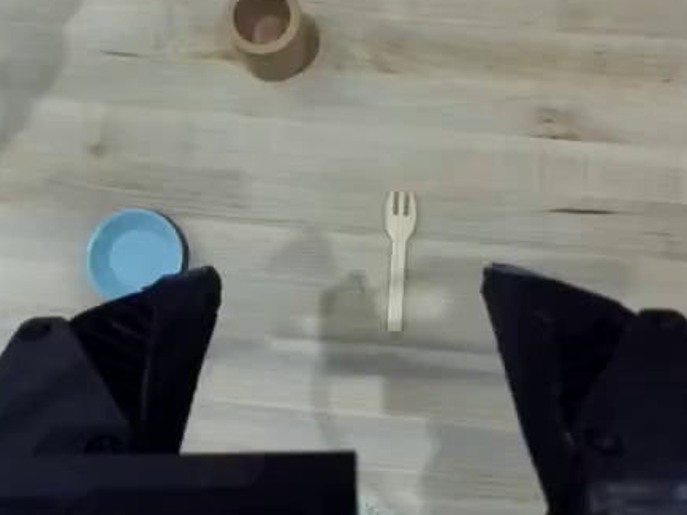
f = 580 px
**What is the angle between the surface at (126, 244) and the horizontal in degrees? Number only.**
3

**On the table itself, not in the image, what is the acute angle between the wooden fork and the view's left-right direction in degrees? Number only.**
90

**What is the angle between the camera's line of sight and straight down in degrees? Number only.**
4

